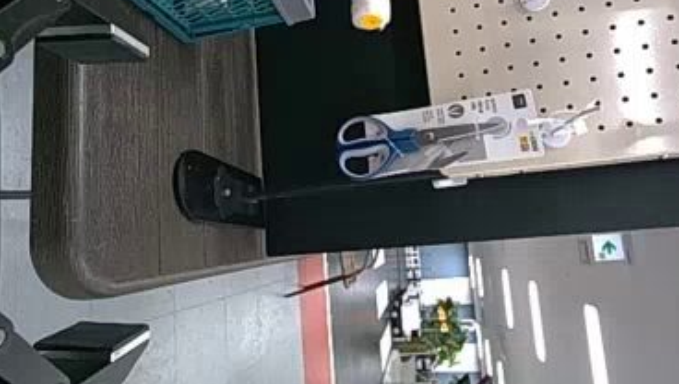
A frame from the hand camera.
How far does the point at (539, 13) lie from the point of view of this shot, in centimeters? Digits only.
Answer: 48.4
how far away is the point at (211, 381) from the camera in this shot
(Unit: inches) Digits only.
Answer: 55.0
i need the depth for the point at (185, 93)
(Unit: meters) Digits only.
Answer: 0.450
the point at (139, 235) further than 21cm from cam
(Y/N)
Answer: Y.
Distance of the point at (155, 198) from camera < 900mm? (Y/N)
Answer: Y.
